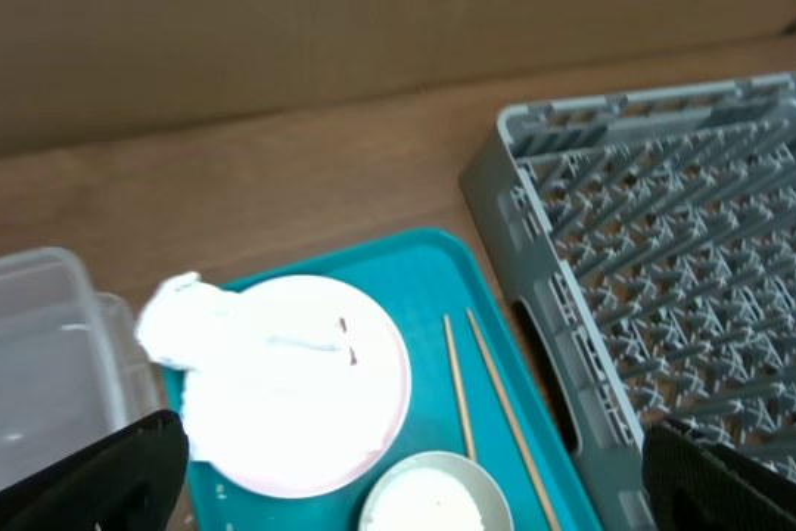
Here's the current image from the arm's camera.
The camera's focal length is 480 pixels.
Tell me how to nudge the arm so it's aiming right at the pink plate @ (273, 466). Answer in centimeters. Return JSON. Count right and down as positive. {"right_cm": -12, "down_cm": 25}
Looking down the gripper's axis, how far ahead of the tips is the pink plate, in centimeters? Return JSON. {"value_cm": 21}
